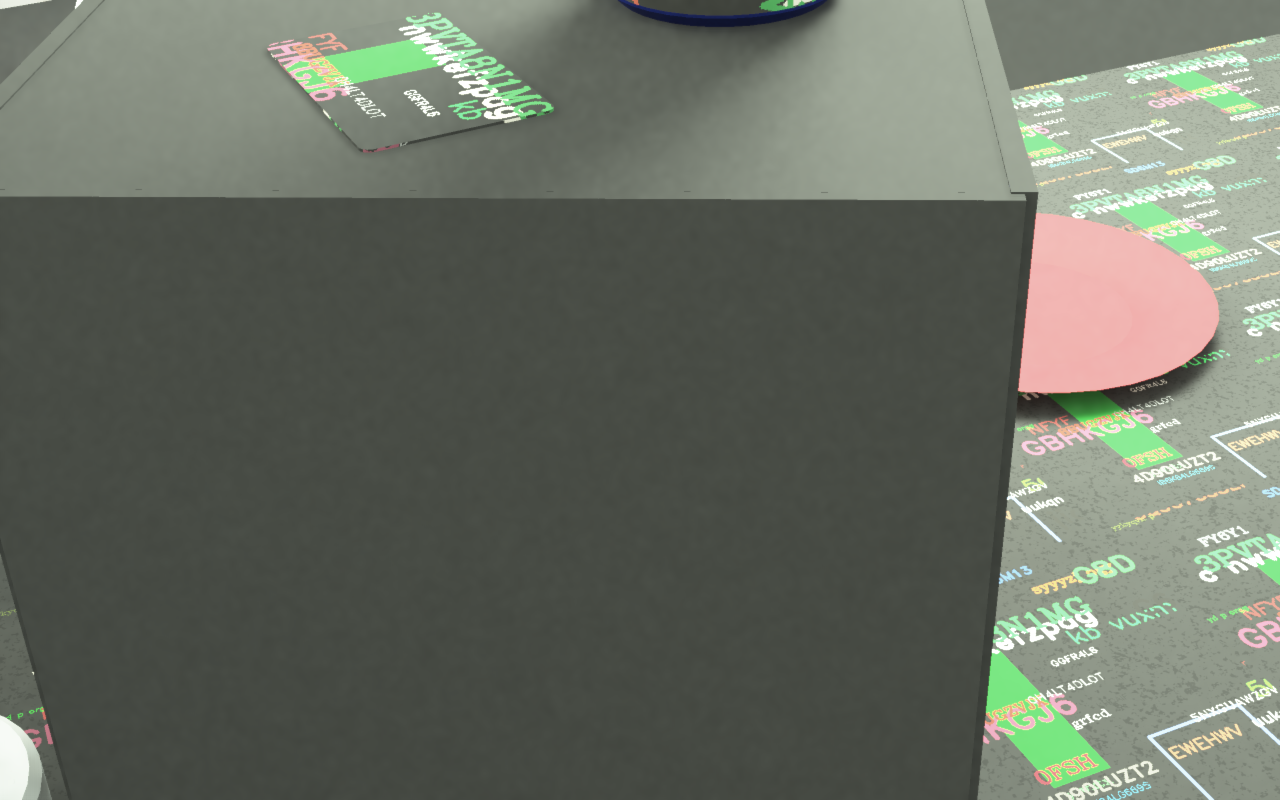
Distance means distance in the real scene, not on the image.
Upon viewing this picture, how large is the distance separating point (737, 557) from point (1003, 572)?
1.228 feet

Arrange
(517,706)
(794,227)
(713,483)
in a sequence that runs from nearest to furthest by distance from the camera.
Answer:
(794,227) → (713,483) → (517,706)

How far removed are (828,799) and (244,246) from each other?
23.3 cm

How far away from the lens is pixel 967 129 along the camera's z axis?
44.5 cm

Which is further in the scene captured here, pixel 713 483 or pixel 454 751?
pixel 454 751

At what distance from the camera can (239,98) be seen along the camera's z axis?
477 mm

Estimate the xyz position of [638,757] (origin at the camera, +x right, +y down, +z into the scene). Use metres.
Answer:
(0.000, 0.104, 0.512)

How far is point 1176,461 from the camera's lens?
888 mm

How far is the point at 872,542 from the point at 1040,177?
0.760 metres

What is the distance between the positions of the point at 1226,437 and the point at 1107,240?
19.9cm

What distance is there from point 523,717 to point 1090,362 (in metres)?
0.541

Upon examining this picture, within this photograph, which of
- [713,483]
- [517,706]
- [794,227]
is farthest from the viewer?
[517,706]

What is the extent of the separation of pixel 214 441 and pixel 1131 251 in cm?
72.4

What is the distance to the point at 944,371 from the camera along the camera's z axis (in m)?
0.436

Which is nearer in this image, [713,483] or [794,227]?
[794,227]

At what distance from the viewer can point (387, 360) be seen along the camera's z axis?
0.446m

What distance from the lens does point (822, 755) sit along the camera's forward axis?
507 millimetres

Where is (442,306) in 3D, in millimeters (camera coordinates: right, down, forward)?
(-49, -23, 436)

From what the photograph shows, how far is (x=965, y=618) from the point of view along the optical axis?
47.7cm

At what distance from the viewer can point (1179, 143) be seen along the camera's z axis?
1.212 meters

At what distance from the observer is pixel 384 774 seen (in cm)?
52.3

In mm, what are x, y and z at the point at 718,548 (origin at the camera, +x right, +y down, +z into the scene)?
(21, 40, 470)
